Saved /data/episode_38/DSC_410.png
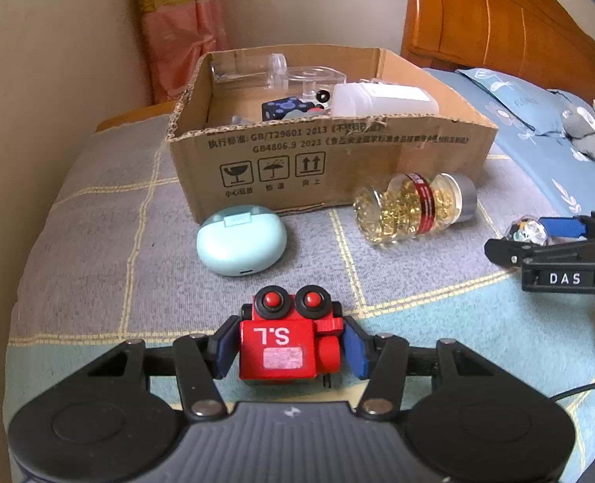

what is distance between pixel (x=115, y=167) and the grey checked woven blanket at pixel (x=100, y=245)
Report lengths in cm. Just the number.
11.1

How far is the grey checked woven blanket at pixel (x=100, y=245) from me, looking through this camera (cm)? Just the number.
19.5

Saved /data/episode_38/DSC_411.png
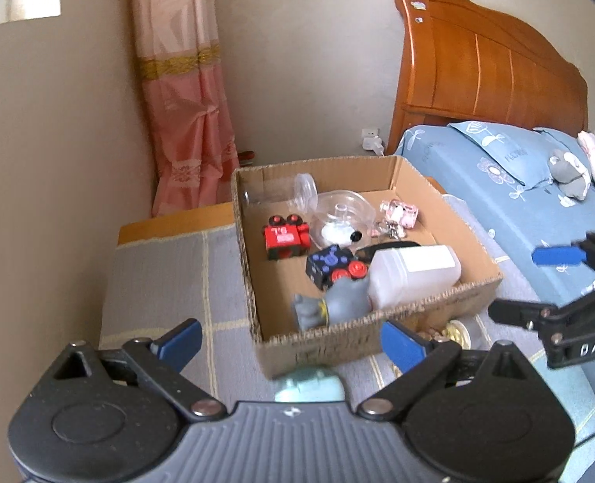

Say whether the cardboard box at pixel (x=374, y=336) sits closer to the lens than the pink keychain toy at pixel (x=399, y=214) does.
yes

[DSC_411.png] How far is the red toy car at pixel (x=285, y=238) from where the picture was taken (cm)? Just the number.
31.4

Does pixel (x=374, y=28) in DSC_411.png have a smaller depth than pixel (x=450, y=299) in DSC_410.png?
no

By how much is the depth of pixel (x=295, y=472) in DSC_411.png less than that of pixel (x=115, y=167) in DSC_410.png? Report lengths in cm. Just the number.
21.8

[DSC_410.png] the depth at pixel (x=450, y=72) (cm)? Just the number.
89.1

